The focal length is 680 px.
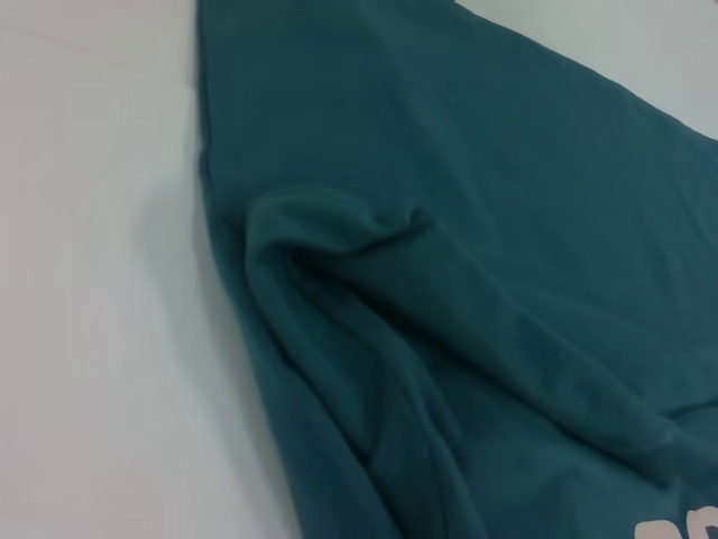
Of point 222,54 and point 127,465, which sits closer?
point 127,465

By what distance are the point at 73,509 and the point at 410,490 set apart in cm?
10.6

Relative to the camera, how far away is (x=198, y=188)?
25.7 centimetres

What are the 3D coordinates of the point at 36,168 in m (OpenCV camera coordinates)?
(-0.103, -0.034, 0.225)

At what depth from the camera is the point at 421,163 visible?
13.31 inches

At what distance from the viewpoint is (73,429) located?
0.184 metres

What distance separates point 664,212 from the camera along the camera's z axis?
1.461 feet

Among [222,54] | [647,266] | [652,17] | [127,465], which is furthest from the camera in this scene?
[652,17]

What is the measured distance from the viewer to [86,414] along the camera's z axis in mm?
188

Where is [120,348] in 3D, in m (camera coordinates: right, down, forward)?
(-0.069, 0.022, 0.204)

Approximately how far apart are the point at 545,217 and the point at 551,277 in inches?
1.74

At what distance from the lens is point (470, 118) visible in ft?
1.280

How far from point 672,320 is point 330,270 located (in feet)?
0.701

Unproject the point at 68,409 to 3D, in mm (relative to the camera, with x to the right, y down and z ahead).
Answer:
(-76, 37, 187)

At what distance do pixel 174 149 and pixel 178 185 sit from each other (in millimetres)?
18

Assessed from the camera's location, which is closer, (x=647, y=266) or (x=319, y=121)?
(x=319, y=121)

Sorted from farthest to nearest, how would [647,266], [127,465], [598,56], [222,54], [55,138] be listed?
[598,56] → [647,266] → [222,54] → [55,138] → [127,465]

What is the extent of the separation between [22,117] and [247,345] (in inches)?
4.29

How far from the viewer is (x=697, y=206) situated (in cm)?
47.9

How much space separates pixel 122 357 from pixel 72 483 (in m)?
0.039

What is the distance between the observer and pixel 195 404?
20.7cm

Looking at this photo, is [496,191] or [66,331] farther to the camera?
[496,191]

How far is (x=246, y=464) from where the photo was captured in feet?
0.669
